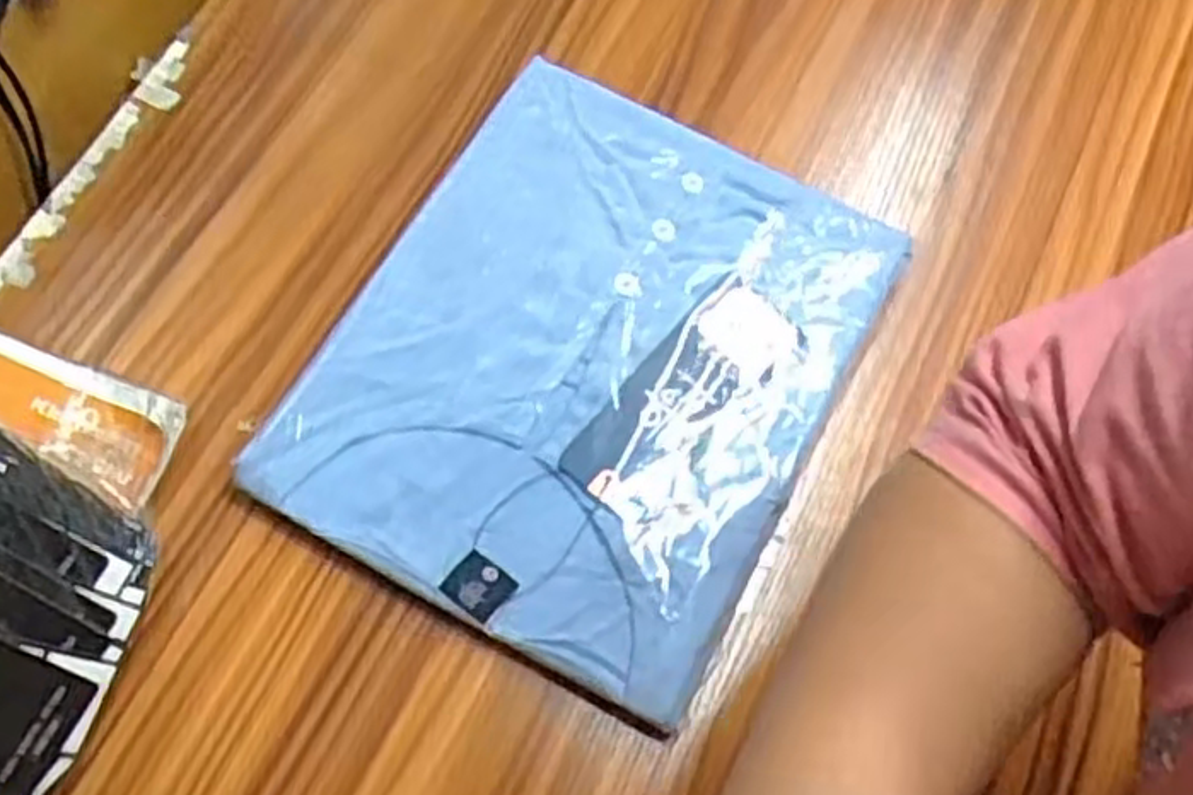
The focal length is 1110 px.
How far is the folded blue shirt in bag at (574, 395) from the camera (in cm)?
50.4
